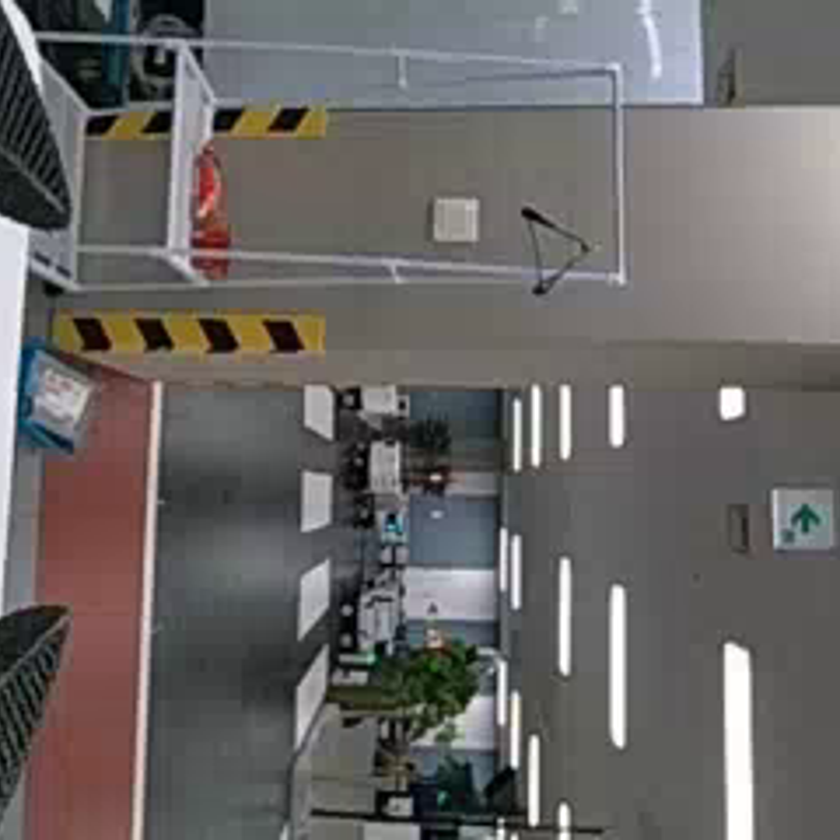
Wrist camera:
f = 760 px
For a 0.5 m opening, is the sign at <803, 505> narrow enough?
Yes
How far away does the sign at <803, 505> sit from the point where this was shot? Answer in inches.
Seen from the camera, the sign at <803, 505> lies at a depth of 112.1 in.
